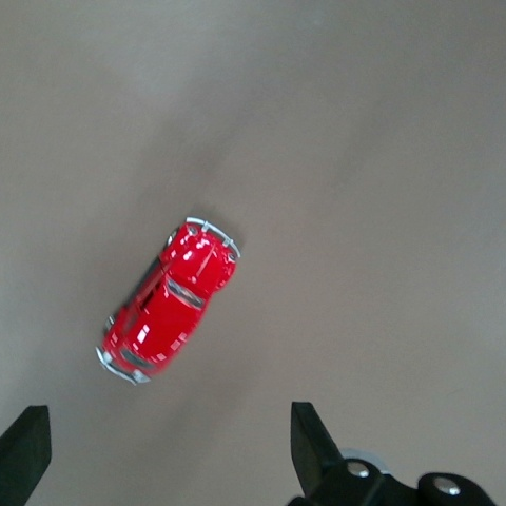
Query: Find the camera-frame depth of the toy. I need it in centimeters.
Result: I'd say 24.1 cm.
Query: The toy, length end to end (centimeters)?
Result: Roughly 11.8 cm at its longest.
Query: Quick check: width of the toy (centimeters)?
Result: Just about 4.7 cm.
